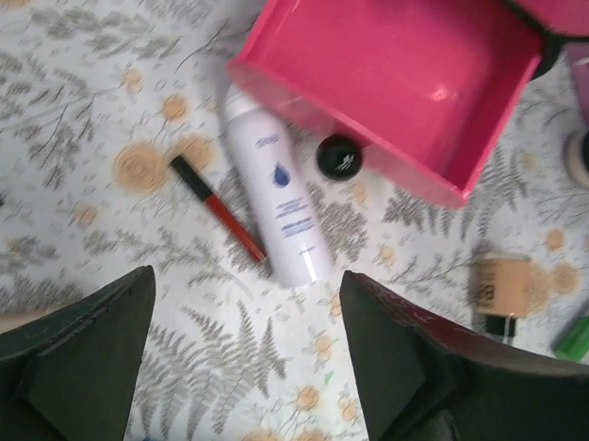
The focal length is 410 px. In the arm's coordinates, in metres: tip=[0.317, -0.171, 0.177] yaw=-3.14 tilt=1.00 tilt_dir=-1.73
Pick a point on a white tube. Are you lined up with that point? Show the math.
White tube: at (287, 221)
Where the gripper would land if lowered vertically: (197, 277)
Gap right in the image ~ 0.057 m
Gap up in the image ~ 0.039 m
Image right, in the arm's axes = (cos(yaw), sin(yaw)) = (cos(-3.14), sin(-3.14)) = (-1.000, -0.002)
Image up, in the arm's axes = (-sin(yaw), cos(yaw)) = (0.002, -1.000)
Move = gap right * image right + gap up * image up = 0.057 * (-1.000, -0.002) + 0.039 * (0.002, -1.000) = (-0.057, -0.039) m
New position = tip + move = (0.317, -0.171) + (-0.057, -0.039) = (0.260, -0.210) m
Distance to move = sqrt((-0.057)**2 + (-0.039)**2) = 0.069 m
Lined up (within 0.02 m)? 0.069 >= 0.02, so no
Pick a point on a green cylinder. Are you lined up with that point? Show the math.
Green cylinder: at (574, 346)
Where the gripper would land if lowered vertically: (197, 277)
Gap right in the image ~ 0.343 m
Gap up in the image ~ -0.062 m
Image right, in the arm's axes = (cos(yaw), sin(yaw)) = (cos(-3.14), sin(-3.14)) = (-1.000, -0.002)
Image up, in the arm's axes = (-sin(yaw), cos(yaw)) = (0.002, -1.000)
Move = gap right * image right + gap up * image up = 0.343 * (-1.000, -0.002) + (-0.062) * (0.002, -1.000) = (-0.343, 0.061) m
New position = tip + move = (0.317, -0.171) + (-0.343, 0.061) = (-0.026, -0.110) m
Distance to move = sqrt((-0.343)**2 + 0.061**2) = 0.348 m
Lined up (within 0.02 m)? 0.348 >= 0.02, so no
